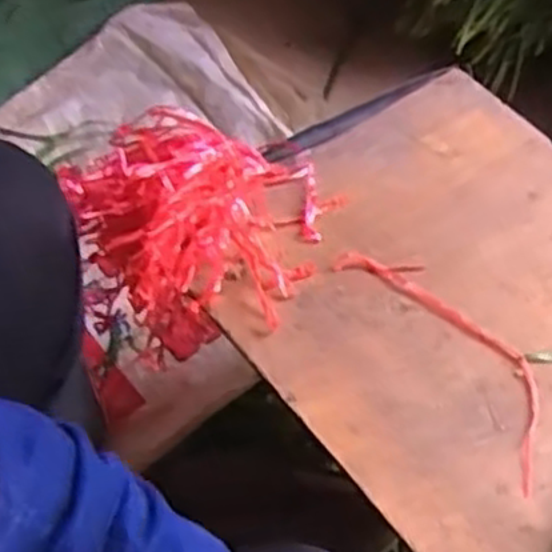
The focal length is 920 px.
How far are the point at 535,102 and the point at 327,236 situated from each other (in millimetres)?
549

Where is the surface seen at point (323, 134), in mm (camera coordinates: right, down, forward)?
(45, -135, 888)

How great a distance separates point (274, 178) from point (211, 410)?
28.1 cm

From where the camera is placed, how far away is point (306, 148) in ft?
2.89

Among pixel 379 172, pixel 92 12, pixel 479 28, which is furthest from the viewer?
pixel 92 12

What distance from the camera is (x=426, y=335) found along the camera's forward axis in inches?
28.85

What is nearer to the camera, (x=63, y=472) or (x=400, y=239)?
(x=63, y=472)

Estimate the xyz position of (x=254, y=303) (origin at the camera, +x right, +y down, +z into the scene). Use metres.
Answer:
(-0.018, 0.023, 0.767)

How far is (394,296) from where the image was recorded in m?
0.76

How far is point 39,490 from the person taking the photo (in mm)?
319

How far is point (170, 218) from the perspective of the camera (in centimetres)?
76.6

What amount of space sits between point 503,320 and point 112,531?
478 mm

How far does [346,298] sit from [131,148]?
229 millimetres

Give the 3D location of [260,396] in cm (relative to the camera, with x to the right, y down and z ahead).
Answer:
(-1.7, 13.1, 99.4)

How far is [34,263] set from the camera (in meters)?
0.62

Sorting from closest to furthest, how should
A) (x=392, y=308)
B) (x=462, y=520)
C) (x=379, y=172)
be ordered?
(x=462, y=520)
(x=392, y=308)
(x=379, y=172)

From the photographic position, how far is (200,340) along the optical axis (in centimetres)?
104.9

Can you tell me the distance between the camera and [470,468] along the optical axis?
0.67 m

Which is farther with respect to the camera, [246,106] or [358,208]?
[246,106]

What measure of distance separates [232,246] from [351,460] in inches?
8.27

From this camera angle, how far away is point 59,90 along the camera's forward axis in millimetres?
1279

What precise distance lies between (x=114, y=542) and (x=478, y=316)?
1.552ft

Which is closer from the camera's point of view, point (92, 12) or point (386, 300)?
point (386, 300)
